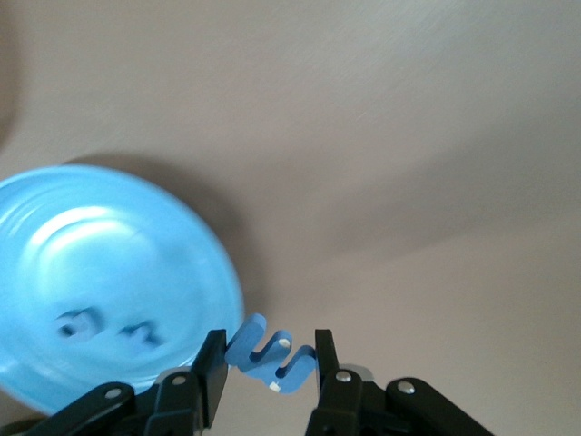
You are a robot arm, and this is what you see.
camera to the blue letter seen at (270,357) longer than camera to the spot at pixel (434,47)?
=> no
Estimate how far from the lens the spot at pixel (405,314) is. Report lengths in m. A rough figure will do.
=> The z-distance from the camera to the spot at pixel (405,314) is 0.27 meters.
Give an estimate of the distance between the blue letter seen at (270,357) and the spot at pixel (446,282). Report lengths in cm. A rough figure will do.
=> As the crow flies, the blue letter seen at (270,357) to the spot at pixel (446,282) is 17 centimeters.
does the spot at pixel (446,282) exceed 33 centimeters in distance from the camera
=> no
